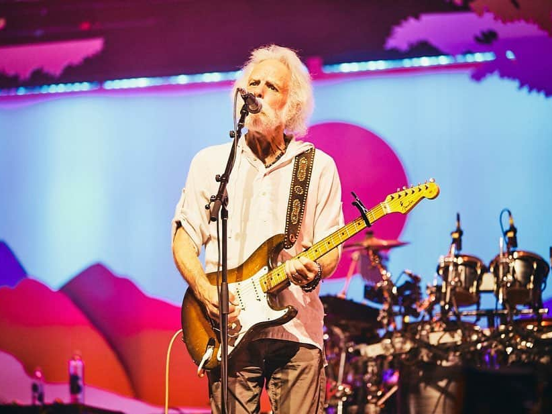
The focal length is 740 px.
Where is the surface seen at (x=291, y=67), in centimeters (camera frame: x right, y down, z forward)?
(8, -77, 404)

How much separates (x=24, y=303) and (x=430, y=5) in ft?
17.8

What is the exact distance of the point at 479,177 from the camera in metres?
7.53

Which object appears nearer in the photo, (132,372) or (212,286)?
(212,286)

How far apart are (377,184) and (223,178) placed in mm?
4514

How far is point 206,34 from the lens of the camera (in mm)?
8212

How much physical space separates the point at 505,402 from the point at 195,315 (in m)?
1.83

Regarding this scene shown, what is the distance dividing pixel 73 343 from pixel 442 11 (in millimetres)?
5278

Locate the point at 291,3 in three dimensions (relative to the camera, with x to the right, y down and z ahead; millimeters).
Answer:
(169, -2230, 8072)

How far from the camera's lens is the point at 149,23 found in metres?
8.37

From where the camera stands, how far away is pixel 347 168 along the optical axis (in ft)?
25.3

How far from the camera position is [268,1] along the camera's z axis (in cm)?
812

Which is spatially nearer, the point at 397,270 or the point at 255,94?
the point at 255,94

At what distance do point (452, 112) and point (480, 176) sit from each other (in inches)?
28.8

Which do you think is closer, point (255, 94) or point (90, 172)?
point (255, 94)

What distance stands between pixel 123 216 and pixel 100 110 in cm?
125

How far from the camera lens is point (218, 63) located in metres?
8.11

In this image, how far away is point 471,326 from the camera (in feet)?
20.7

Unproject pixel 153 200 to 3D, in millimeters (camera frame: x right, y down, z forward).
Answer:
(-1328, -66, 7989)

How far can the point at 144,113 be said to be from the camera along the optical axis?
321 inches

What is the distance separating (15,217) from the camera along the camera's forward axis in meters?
8.22
